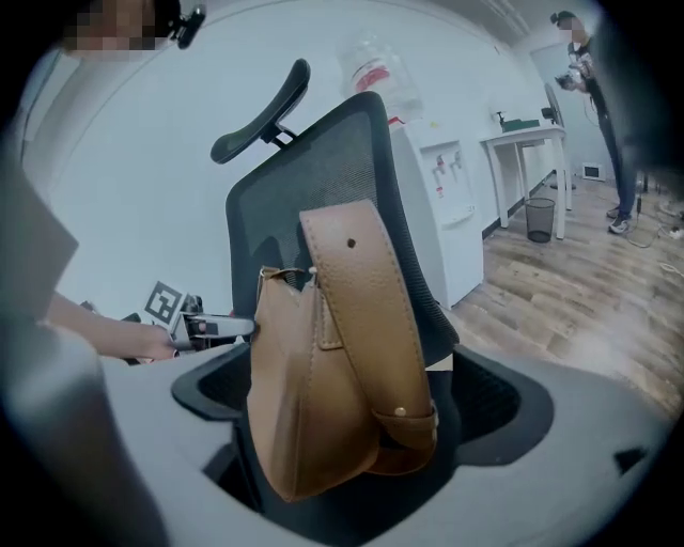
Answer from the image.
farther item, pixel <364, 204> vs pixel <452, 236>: pixel <452, 236>
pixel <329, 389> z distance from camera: 8.0 cm
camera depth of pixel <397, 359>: 7.0 cm
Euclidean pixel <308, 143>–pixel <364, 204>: 38.5 cm
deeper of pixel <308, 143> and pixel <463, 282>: pixel <463, 282>
